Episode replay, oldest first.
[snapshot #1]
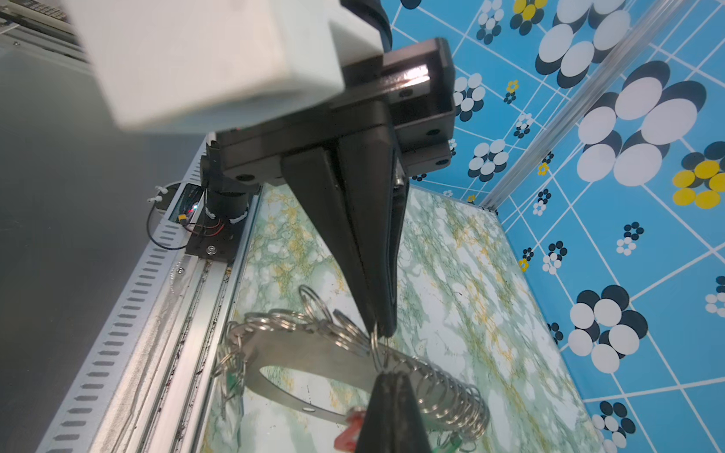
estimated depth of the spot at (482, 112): 30.4 in
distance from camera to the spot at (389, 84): 4.5 in
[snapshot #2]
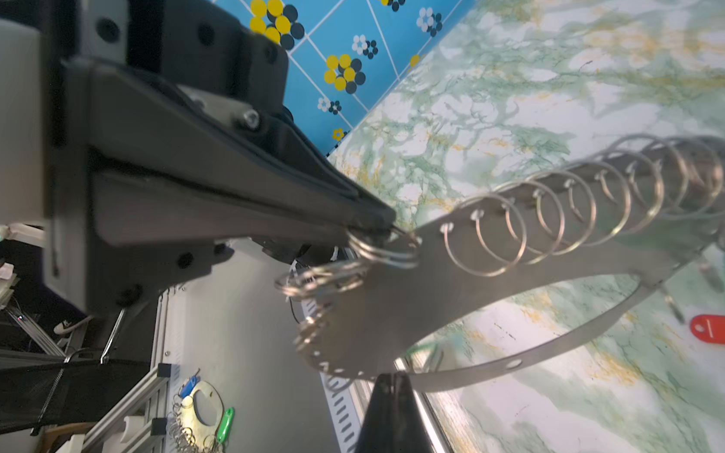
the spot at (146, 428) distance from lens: 24.3 in
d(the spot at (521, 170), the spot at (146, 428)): 32.0 in
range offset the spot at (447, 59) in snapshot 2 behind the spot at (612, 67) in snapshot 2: 8.6 in
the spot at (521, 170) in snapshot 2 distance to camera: 15.4 in
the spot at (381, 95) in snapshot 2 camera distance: 29.1 in
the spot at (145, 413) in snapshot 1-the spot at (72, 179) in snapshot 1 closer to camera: the spot at (145, 413) in snapshot 1
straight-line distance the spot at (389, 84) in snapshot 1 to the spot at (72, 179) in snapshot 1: 23.0 in
